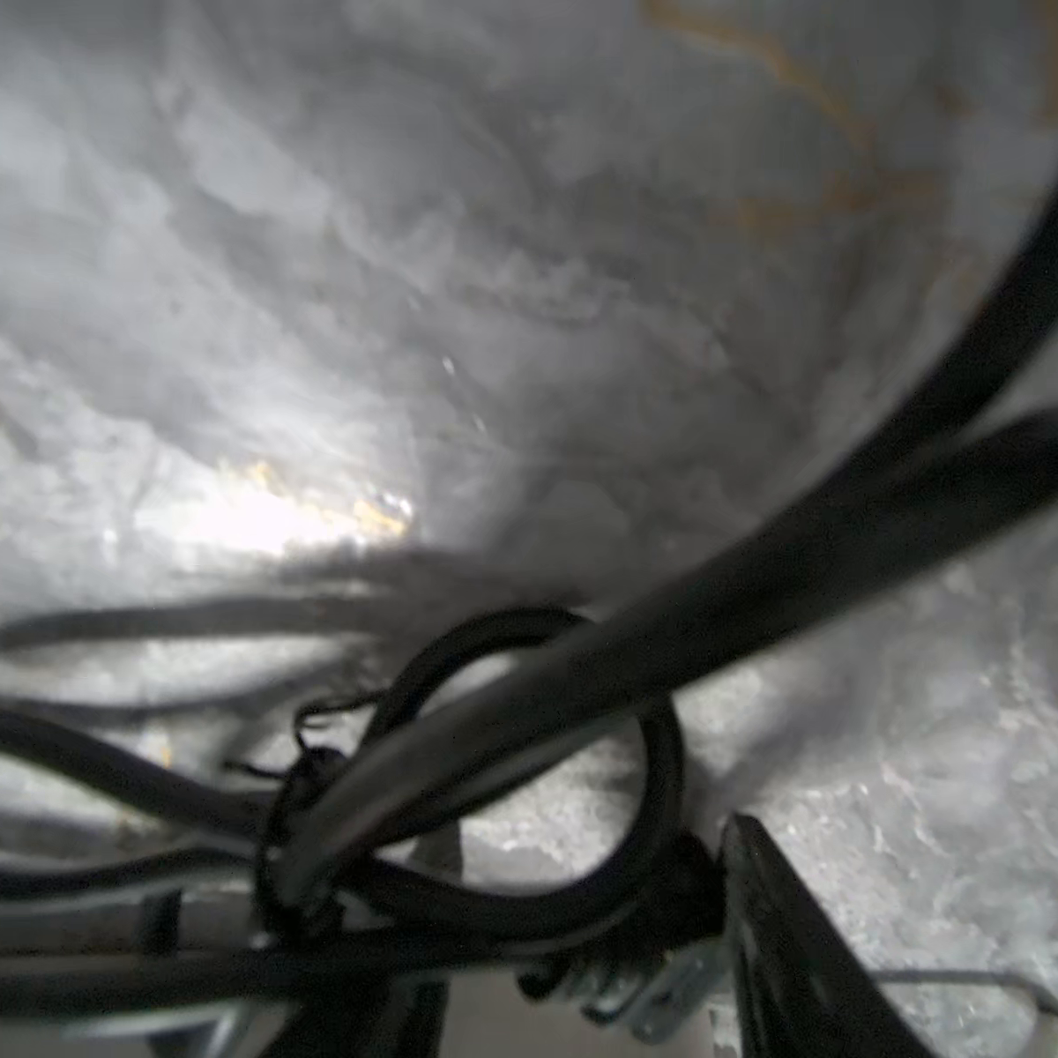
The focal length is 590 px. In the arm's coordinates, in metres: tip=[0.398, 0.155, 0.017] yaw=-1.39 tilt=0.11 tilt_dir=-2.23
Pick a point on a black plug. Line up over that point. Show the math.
Black plug: at (629, 972)
Spot straight below the gripper: (597, 808)
Offset right in the image ≈ 0.004 m
Offset up in the image ≈ -0.010 m
Image right, in the arm's axes = (cos(yaw), sin(yaw)) = (cos(-1.39), sin(-1.39)) = (0.180, -0.984)
Image up, in the arm's axes = (-sin(yaw), cos(yaw)) = (0.984, 0.180)
Move = offset right × image right + offset up × image up = 0.004 × (0.180, -0.984) + (-0.010) × (0.984, 0.180) = (-0.009, -0.006) m
Goal = tip + move = (0.398, 0.155) + (-0.009, -0.006) = (0.389, 0.149) m
Length of the move = √((-0.009)² + (-0.006)²) = 0.011 m
Already lined up (within 0.02 m)? 0.011 < 0.02, so yes
